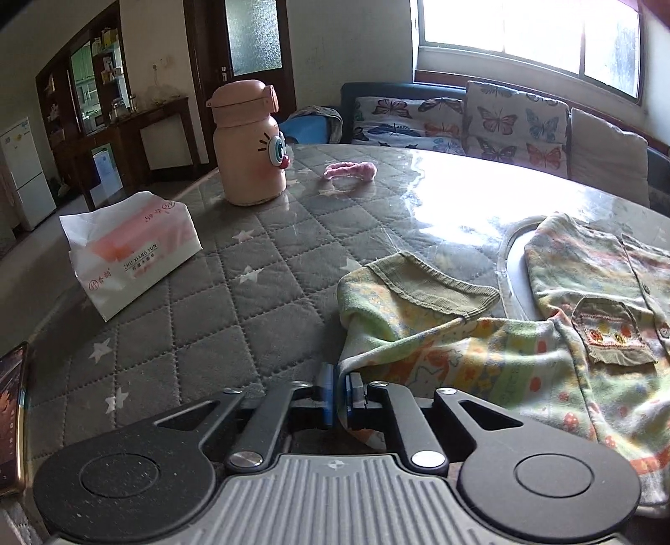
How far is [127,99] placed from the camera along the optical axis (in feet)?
6.142

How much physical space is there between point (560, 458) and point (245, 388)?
0.167 metres

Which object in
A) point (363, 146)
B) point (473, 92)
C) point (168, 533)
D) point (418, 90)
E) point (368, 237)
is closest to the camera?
point (168, 533)

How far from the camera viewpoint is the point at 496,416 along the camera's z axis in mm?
76

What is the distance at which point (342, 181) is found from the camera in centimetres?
39.8

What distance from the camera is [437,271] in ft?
0.814

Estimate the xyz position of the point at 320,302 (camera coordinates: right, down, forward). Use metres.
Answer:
(-0.013, 0.005, 0.230)

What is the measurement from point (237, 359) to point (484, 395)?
0.511ft

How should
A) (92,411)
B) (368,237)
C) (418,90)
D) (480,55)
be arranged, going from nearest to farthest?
(92,411) → (368,237) → (418,90) → (480,55)

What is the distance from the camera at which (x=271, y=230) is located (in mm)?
313

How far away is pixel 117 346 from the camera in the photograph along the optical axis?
204 mm

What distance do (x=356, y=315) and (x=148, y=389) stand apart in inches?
5.89

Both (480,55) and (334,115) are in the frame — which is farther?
(480,55)

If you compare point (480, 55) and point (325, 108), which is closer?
point (325, 108)

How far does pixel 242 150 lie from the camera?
0.315 m

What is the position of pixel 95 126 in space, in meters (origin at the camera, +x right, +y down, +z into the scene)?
(-3.289, -2.285, 2.779)

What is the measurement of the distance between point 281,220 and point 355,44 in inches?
71.62

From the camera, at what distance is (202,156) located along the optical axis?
7.415 ft

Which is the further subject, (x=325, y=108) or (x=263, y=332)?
(x=325, y=108)

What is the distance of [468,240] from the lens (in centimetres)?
28.0

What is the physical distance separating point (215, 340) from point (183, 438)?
0.501ft

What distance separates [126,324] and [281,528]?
0.818 feet

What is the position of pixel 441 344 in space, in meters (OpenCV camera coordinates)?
(0.063, 0.030, 0.180)
